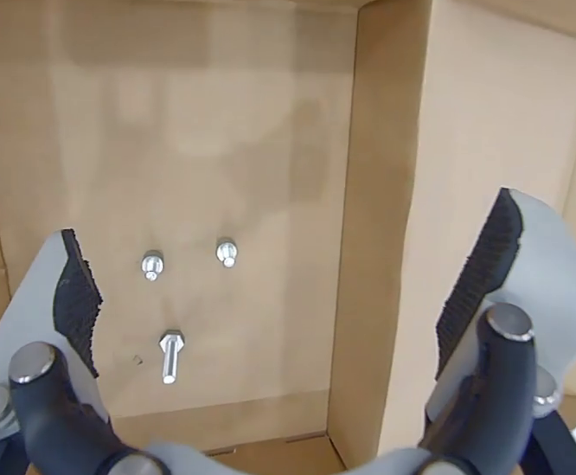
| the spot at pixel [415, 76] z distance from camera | 191 mm |
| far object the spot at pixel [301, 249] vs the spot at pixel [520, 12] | The spot at pixel [301, 249] |
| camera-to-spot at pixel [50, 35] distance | 201 mm |
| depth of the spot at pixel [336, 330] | 299 mm |
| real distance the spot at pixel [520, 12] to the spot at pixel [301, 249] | 184 mm |
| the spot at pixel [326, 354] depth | 308 mm |
